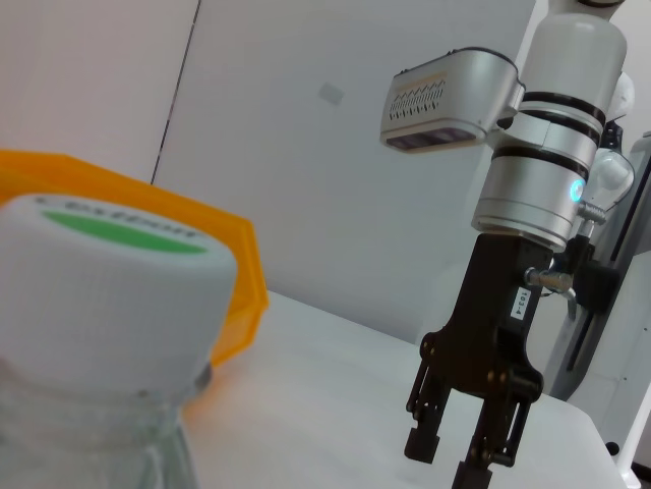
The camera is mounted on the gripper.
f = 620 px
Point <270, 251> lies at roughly 81.8 cm from the camera.
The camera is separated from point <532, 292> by 39.4 cm.
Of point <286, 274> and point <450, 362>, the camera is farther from point <286, 274>.
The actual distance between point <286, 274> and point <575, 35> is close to 49.9 cm.
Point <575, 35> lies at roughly 39.7 cm from the camera.
